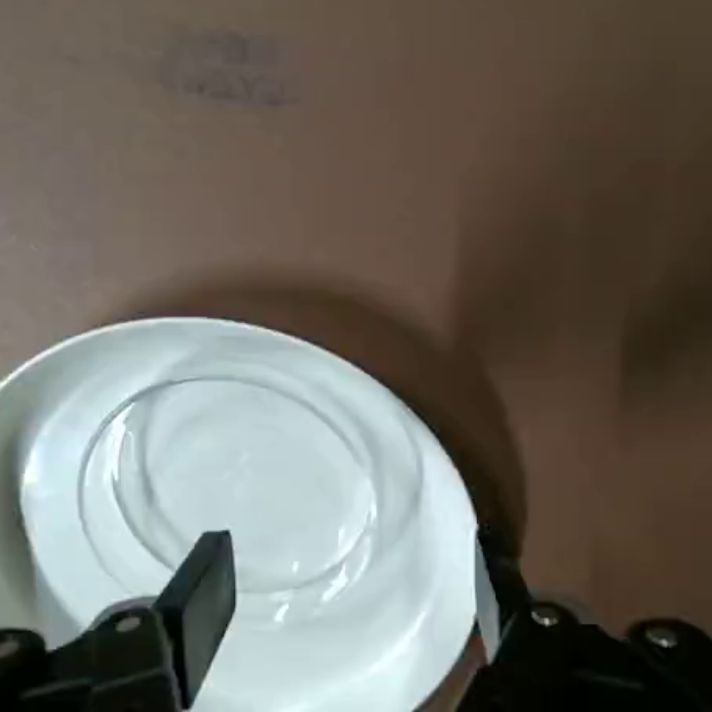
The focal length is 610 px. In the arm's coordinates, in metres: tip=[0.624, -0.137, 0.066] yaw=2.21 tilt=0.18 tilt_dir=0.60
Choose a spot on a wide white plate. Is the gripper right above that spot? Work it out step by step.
Wide white plate: at (21, 563)
Where the gripper would land: (367, 449)
Error right in the image ≈ -0.131 m
Error up in the image ≈ -0.049 m
Image right, in the arm's axes = (cos(yaw), sin(yaw)) = (cos(2.21), sin(2.21)) = (-0.597, 0.803)
Image up, in the arm's axes = (-sin(yaw), cos(yaw)) = (-0.803, -0.597)
Move = error right × image right + error up × image up = -0.131 × (-0.597, 0.803) + (-0.049) × (-0.803, -0.597) = (0.118, -0.076) m
Goal = tip + move = (0.624, -0.137) + (0.118, -0.076) = (0.742, -0.213) m
Length of the move = √(0.118² + (-0.076)²) = 0.140 m
Lined up (within 0.02 m)? 0.140 ≥ 0.02, so no
